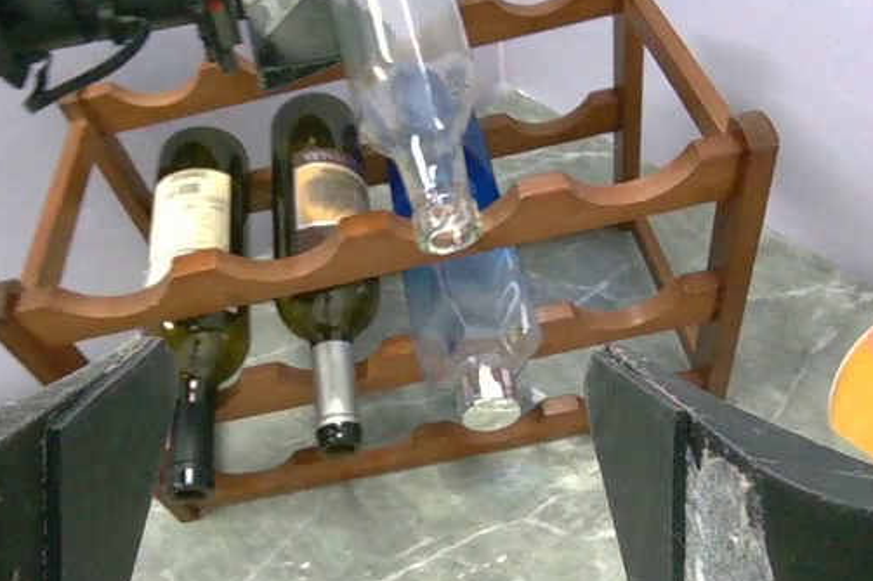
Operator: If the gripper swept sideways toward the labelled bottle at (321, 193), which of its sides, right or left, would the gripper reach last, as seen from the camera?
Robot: left
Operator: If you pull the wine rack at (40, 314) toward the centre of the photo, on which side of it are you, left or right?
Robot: right
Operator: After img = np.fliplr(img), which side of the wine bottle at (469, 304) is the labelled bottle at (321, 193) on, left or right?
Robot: right
